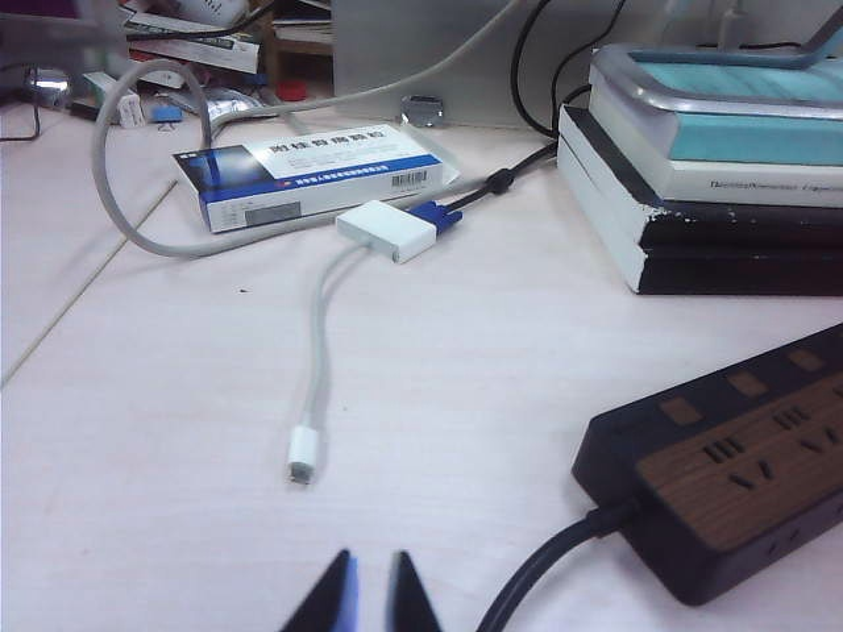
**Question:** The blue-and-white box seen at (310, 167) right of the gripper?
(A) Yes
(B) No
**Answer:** B

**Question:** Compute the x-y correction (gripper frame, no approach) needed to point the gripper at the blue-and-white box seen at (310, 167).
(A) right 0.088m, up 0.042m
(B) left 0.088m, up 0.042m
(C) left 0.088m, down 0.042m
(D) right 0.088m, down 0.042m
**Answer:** C

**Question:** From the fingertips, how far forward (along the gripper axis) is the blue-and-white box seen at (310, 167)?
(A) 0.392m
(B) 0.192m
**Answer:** A

